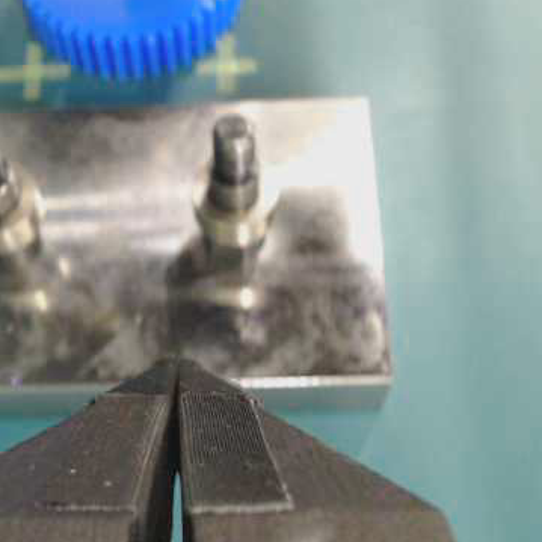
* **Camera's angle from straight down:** 28°
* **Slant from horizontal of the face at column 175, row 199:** 2°
